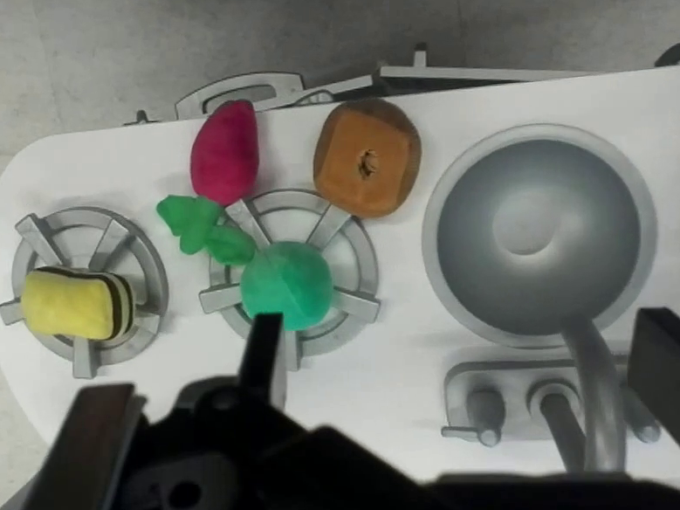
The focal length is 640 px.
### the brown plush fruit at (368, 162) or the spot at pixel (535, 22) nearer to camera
the brown plush fruit at (368, 162)

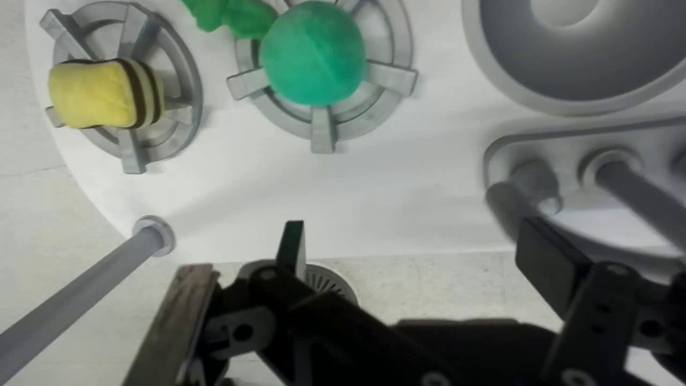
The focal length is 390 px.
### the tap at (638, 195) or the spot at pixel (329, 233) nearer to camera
the tap at (638, 195)

